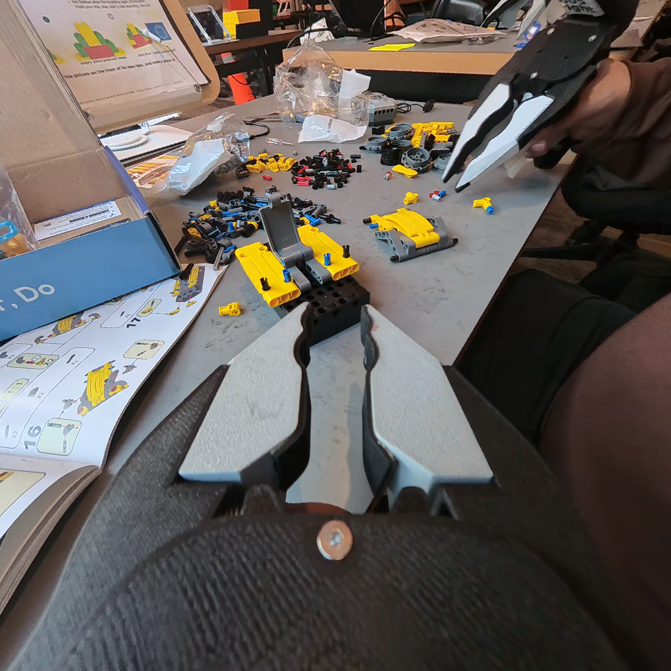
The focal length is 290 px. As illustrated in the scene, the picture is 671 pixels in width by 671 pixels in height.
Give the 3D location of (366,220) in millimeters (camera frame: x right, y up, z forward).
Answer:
(32, 122, 307)

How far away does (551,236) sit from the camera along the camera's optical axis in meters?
1.44

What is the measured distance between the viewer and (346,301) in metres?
0.20

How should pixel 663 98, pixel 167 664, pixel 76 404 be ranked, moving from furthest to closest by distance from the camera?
pixel 663 98, pixel 76 404, pixel 167 664

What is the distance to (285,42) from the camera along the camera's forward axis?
1.87m

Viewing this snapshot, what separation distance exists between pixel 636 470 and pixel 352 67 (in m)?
0.89

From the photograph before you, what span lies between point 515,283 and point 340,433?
332 mm

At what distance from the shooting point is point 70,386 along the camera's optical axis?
0.598 feet

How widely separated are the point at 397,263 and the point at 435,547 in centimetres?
23.9

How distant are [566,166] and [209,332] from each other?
0.47 metres

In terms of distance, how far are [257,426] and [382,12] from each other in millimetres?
1166

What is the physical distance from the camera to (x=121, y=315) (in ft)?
0.77

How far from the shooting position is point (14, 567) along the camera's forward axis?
12.2 cm

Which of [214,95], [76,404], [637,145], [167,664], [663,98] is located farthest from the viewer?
[214,95]

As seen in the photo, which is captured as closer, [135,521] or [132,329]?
[135,521]

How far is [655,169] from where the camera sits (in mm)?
319

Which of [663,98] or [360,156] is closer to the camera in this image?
[663,98]

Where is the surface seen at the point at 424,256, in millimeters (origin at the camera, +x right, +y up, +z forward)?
(82, 72, 266)

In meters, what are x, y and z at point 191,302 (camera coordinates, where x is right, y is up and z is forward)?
(-0.118, 0.028, 0.241)

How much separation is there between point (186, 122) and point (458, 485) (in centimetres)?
85.0

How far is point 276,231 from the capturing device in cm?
21.7

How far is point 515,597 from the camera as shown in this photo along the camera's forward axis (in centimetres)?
4.3

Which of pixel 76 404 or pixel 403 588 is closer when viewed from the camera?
pixel 403 588
